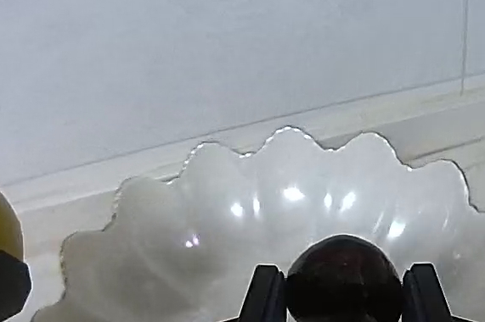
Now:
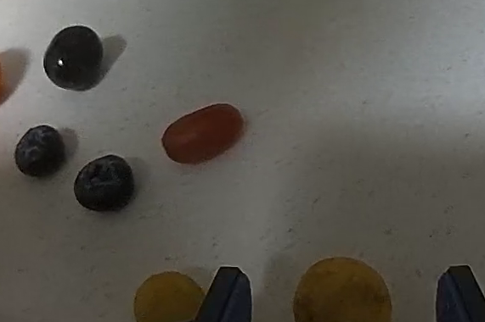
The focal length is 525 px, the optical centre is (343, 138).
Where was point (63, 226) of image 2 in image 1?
out of view
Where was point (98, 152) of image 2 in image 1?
out of view
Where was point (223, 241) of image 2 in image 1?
out of view
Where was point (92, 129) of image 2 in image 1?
out of view
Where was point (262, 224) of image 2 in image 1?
out of view
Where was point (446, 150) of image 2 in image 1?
out of view
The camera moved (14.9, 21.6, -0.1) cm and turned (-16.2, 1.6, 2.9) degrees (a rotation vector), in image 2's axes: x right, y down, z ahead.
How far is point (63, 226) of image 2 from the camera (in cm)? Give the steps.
Match in image 1: out of view, so can't triangulate
Depth: about 17.0 cm
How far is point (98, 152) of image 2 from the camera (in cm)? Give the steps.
Match in image 1: out of view, so can't triangulate
Depth: about 19.1 cm
